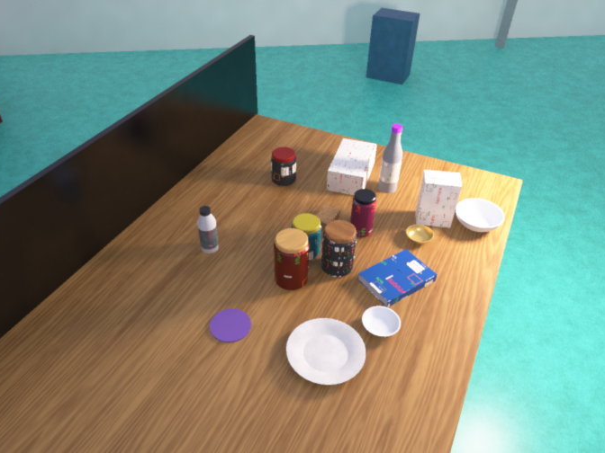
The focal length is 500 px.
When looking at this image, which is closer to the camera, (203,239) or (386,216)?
(203,239)

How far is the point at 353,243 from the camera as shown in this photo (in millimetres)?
1293

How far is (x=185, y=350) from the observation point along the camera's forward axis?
1170 millimetres

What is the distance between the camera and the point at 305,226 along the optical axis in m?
1.341

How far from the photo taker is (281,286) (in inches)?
51.72

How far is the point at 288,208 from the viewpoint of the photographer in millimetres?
1584

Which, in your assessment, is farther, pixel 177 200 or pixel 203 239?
pixel 177 200

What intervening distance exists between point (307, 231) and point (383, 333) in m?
0.326

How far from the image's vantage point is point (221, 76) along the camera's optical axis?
172.2 cm

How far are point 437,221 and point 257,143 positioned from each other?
2.416 ft

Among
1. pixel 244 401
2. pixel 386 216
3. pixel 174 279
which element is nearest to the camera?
pixel 244 401

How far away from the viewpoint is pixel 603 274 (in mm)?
2243

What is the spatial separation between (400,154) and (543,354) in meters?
0.987

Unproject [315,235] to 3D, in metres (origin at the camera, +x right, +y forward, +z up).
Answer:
(0.035, 1.348, -0.025)

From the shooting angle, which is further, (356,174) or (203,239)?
(356,174)

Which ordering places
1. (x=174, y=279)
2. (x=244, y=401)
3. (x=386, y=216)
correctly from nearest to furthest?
(x=244, y=401), (x=174, y=279), (x=386, y=216)

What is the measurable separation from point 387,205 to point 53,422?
109.0 cm

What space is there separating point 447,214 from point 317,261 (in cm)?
41.7

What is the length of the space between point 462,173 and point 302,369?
3.173ft

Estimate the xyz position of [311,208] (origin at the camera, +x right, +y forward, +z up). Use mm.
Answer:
(30, 1586, 58)

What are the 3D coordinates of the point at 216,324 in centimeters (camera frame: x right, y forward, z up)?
(-21.1, 122.3, -24.2)

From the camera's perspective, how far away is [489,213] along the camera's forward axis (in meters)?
1.555

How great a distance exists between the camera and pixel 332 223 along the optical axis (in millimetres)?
1318
